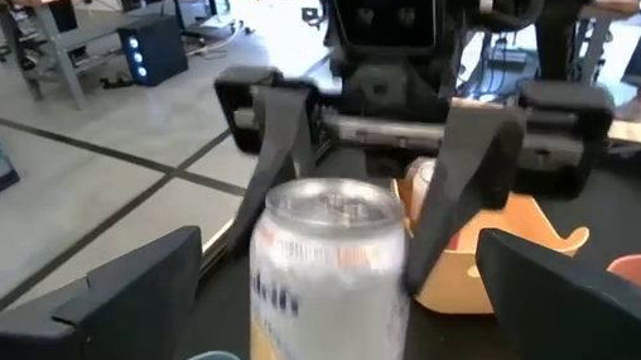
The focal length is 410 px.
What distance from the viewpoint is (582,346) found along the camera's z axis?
7.4 centimetres

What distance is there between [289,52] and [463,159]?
3926 millimetres

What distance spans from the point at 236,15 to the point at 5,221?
3.563 meters

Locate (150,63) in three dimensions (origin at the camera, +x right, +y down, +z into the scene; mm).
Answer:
(-1436, -980, 3368)

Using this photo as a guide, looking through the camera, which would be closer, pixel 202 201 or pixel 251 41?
pixel 202 201

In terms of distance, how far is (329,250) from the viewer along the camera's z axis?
4.97 inches

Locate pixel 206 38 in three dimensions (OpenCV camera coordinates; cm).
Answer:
(-124.4, -153.4, 435.9)

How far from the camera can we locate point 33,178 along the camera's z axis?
2318mm

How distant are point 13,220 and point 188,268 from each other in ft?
8.000

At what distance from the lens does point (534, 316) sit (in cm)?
8.5

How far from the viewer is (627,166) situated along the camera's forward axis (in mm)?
712

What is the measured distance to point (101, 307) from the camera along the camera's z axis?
2.43 inches

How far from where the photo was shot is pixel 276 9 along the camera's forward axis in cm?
506.1

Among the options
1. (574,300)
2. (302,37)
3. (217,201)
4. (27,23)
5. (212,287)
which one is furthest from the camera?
(302,37)

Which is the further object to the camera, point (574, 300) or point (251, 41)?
point (251, 41)

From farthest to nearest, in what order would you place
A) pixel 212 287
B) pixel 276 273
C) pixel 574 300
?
1. pixel 212 287
2. pixel 276 273
3. pixel 574 300

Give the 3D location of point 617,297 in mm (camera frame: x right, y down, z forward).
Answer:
(49, 20, 70)

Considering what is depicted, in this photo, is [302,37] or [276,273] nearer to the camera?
[276,273]

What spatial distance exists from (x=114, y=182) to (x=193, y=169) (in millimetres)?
446

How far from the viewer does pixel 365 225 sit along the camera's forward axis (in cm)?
13.1

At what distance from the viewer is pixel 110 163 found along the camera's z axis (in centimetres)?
241.8

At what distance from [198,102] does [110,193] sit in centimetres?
116.5

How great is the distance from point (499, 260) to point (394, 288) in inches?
1.82
